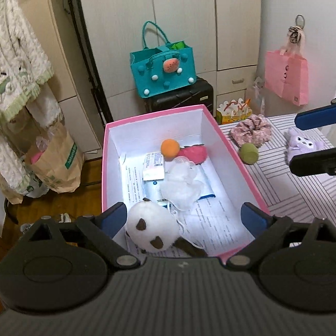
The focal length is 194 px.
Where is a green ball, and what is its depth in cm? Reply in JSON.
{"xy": [249, 153], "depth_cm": 39.2}
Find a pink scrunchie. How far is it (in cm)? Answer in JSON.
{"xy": [251, 128], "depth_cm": 45.0}
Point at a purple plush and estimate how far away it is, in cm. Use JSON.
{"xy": [301, 145], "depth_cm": 39.3}
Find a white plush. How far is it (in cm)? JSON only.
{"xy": [151, 230], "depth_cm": 25.3}
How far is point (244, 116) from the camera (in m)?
1.290
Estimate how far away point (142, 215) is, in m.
0.260
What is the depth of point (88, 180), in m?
1.229
